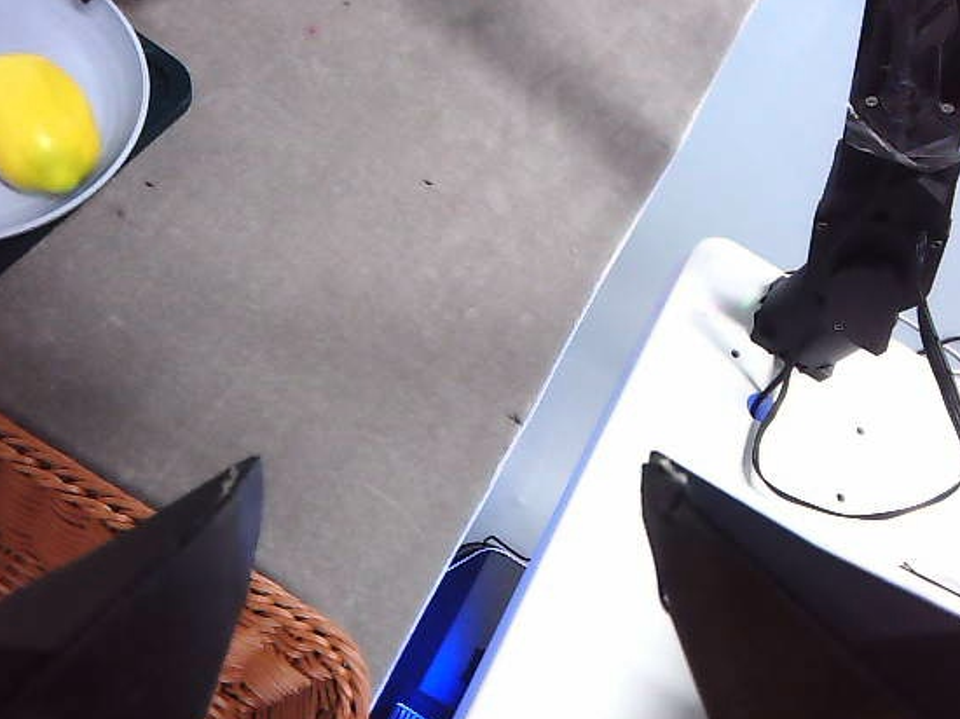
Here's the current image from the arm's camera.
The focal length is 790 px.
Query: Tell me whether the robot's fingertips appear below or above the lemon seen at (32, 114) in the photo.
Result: Below.
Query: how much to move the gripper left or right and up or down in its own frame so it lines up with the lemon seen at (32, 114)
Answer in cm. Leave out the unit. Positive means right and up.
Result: (-21, 3)
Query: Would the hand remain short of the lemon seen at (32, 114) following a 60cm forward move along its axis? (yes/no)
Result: No.
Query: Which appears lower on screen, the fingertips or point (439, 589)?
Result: Point (439, 589).
